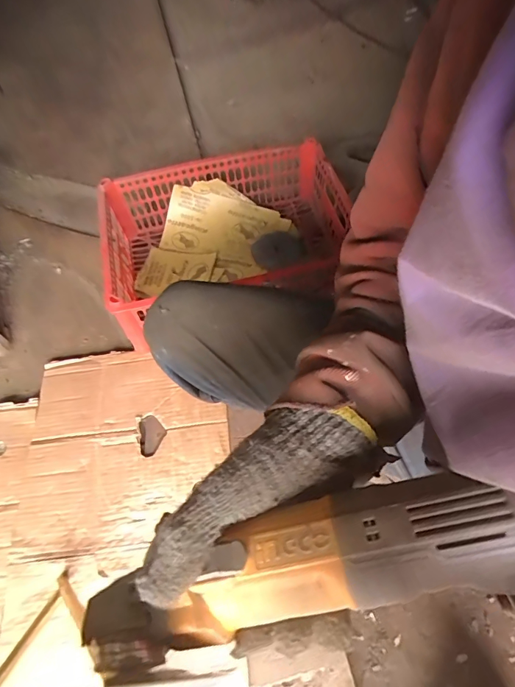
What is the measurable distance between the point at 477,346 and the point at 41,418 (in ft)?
2.290

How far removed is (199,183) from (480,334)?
749mm

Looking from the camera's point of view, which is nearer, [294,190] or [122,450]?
[122,450]

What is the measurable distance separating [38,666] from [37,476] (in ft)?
0.808

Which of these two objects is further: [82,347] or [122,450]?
[82,347]

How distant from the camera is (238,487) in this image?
24.2cm

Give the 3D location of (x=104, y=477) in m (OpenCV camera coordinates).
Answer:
(-0.242, 0.211, 0.644)

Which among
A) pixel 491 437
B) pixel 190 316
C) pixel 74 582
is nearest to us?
pixel 491 437

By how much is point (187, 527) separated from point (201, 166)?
0.725 metres

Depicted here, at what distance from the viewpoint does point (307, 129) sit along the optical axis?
138.0 centimetres

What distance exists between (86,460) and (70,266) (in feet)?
1.367

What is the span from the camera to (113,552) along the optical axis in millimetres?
596

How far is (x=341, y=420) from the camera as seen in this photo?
273mm

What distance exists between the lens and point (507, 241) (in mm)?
136

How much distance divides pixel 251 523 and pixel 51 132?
1061 mm

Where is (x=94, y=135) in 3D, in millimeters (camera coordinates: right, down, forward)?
(-382, -487, 960)

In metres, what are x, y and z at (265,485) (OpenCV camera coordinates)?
(0.005, 0.086, 0.247)

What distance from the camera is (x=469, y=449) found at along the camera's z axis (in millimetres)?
214

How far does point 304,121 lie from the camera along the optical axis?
135.1 cm

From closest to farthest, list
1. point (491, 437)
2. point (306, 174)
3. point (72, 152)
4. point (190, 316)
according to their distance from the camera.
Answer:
point (491, 437)
point (190, 316)
point (306, 174)
point (72, 152)

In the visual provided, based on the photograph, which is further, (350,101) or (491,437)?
(350,101)

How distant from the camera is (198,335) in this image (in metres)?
0.451

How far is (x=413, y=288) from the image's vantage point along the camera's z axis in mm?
215
